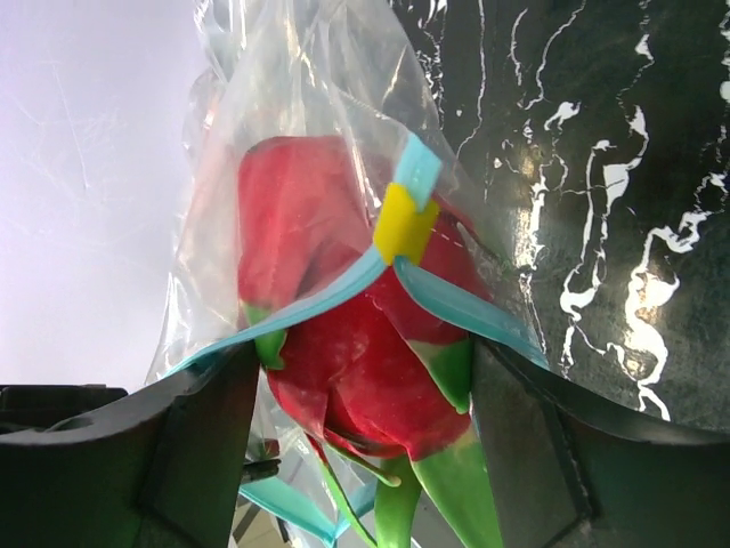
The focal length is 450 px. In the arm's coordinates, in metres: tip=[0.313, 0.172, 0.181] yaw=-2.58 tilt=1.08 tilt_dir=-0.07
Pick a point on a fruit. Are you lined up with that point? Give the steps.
Fruit: pixel (353, 367)
Spot straight below the gripper: (364, 337)
Offset right in the picture ≈ 0.011 m (as if seen from straight overhead; perspective puts the point's pixel left of the landing spot)
Offset up in the picture ≈ -0.002 m
Picture right, in the arm's axes = (cos(yaw), sin(yaw)) = (cos(-2.58), sin(-2.58)) = (-0.846, -0.533)
Picture up, in the arm's axes = (-sin(yaw), cos(yaw)) = (0.533, -0.846)
Move = offset right · picture right + offset up · picture up = 0.011 · (-0.846, -0.533) + (-0.002) · (0.533, -0.846) = (-0.010, -0.004) m
New position = tip + move = (0.313, 0.172) + (-0.010, -0.004) = (0.303, 0.168) m
Distance to move = √((-0.010)² + (-0.004)²) = 0.011 m
Lined up (within 0.02 m)? 0.011 < 0.02, so yes
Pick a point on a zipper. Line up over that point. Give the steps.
Zipper: pixel (332, 291)
Spot straight below the gripper: (364, 337)
Offset right in the picture ≈ 0.017 m (as if seen from straight overhead; perspective puts the point's pixel left of the landing spot)
Offset up in the picture ≈ 0.026 m
Picture right, in the arm's axes = (cos(yaw), sin(yaw)) = (cos(-2.58), sin(-2.58)) = (-0.846, -0.533)
Picture up, in the arm's axes = (-sin(yaw), cos(yaw)) = (0.533, -0.846)
Move = offset right · picture right + offset up · picture up = 0.017 · (-0.846, -0.533) + 0.026 · (0.533, -0.846) = (-0.001, -0.031) m
New position = tip + move = (0.313, 0.172) + (-0.001, -0.031) = (0.312, 0.141) m
Distance to move = √((-0.001)² + (-0.031)²) = 0.031 m
Already lined up (within 0.02 m)? 0.031 ≥ 0.02, so no
